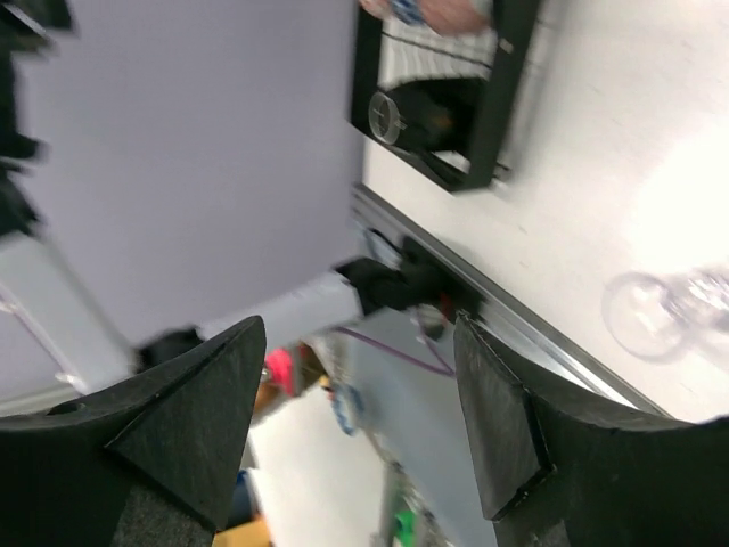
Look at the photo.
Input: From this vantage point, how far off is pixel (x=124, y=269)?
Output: 74.6 centimeters
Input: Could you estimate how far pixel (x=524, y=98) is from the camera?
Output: 46.5 centimeters
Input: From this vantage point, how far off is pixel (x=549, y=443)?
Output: 6.6 centimeters
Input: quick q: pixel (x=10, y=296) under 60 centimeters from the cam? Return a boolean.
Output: True
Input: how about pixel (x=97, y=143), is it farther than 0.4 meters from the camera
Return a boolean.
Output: True
